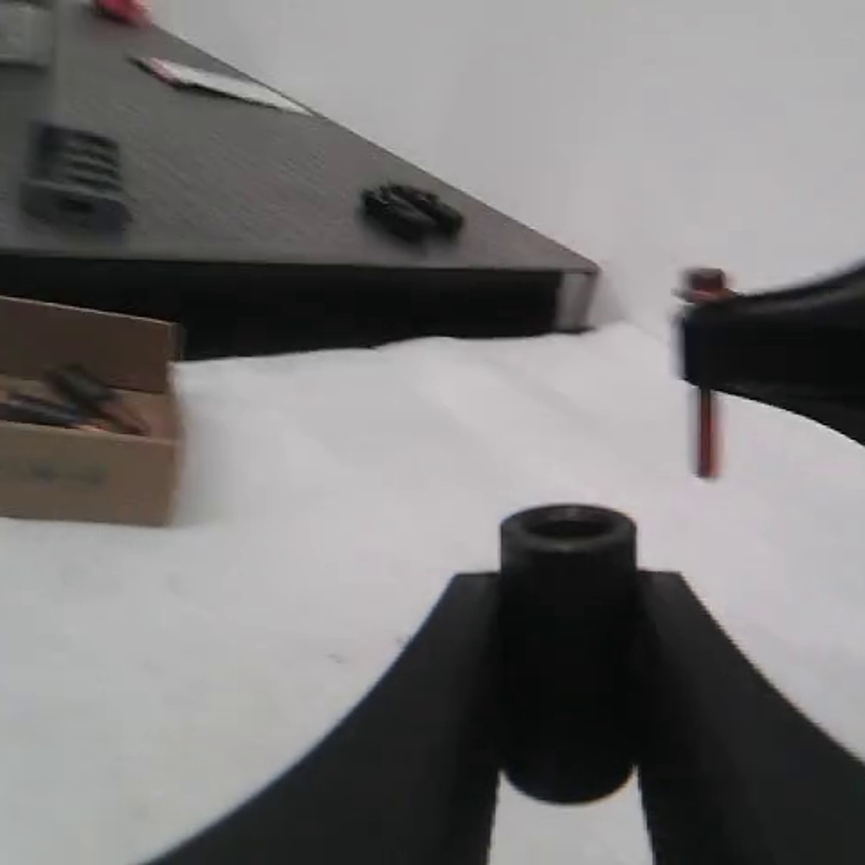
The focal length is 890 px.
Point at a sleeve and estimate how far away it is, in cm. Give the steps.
Position in the image: (568, 676)
Edges: (559, 804), (570, 505)
Span in pixels = √((570 − 559)² + (804 − 505)²) = 299 px
Real span ≈ 3.6 cm
Distance from the camera = focal length × real span / span in pixels = 890 × 3.6 / 299 = 10.7 cm
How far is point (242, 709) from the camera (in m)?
0.37
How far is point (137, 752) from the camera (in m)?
0.34
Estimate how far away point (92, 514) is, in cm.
44.3
